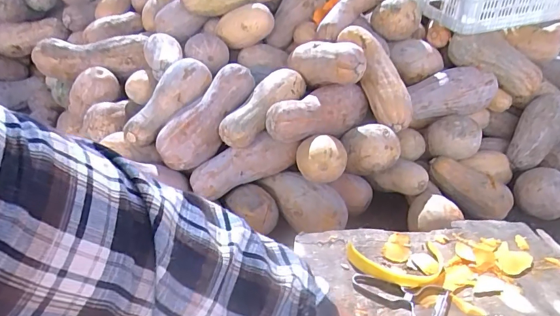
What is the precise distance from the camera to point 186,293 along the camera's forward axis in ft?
0.66

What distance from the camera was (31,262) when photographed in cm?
15.4

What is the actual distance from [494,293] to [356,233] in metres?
0.26

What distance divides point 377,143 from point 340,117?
151 millimetres

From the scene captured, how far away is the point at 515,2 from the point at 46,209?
1.81 m

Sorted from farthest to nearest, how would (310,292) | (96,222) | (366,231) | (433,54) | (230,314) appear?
1. (433,54)
2. (366,231)
3. (310,292)
4. (230,314)
5. (96,222)

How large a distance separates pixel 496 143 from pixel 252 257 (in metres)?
1.65

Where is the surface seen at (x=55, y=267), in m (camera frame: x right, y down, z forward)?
(-0.086, 0.042, 0.160)

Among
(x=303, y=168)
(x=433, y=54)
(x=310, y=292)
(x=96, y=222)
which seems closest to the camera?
(x=96, y=222)

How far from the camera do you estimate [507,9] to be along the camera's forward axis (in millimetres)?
1537

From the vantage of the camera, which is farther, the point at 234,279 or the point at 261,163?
the point at 261,163

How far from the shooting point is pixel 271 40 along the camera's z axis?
1644 millimetres

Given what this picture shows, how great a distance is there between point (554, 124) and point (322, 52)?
0.91 metres

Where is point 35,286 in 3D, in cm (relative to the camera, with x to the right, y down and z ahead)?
(-9.1, 4.8, 15.5)

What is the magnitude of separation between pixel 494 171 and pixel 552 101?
1.228 feet

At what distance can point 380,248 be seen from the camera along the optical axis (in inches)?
29.97

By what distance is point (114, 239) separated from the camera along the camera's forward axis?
0.594ft

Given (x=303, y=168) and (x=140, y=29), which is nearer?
(x=303, y=168)

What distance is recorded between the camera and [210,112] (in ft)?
4.17

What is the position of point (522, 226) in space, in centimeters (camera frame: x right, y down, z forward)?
(49.5, 13.9, 79.9)

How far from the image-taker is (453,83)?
146.4 centimetres

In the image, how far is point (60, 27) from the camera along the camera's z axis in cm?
185.7

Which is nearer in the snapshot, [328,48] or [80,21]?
[328,48]
